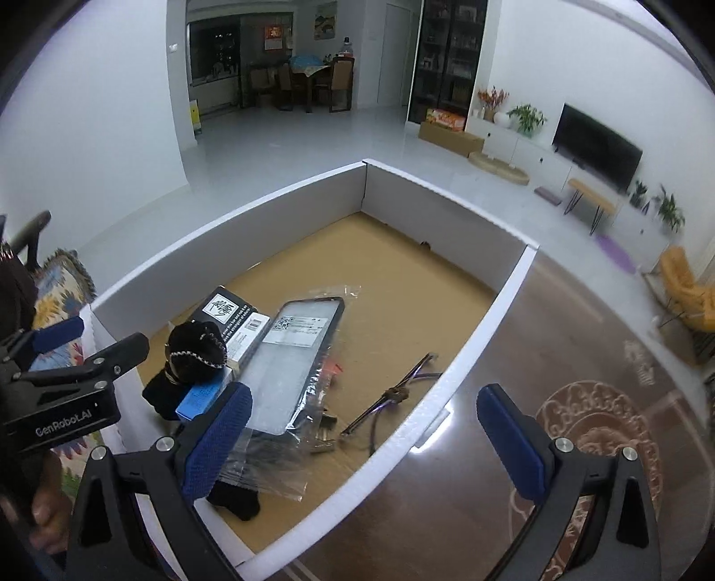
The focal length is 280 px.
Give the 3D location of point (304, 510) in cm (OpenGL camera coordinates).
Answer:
(-5.3, -18.8, -20.0)

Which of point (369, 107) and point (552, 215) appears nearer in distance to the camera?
point (552, 215)

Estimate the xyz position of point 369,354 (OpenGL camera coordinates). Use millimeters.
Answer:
(10, -55, -314)

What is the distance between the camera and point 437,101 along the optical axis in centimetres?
254.5

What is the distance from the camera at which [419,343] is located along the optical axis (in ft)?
1.074

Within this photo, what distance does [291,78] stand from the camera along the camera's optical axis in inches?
121.45

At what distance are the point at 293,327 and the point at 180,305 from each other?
18.8 cm

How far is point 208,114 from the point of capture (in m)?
3.446

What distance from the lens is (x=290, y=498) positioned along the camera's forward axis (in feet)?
0.675

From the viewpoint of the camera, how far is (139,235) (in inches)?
51.21

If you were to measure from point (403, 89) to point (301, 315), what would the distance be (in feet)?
16.928

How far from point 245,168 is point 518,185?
2436 millimetres

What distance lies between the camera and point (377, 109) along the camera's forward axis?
3640 millimetres

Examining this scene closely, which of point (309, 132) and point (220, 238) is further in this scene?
point (309, 132)

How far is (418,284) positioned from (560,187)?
2729 mm

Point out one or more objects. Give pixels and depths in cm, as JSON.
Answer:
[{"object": "dark glossy table", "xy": [558, 357], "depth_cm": 32.6}]

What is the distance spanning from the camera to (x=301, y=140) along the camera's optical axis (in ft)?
7.936

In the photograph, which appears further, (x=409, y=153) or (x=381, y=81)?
(x=381, y=81)
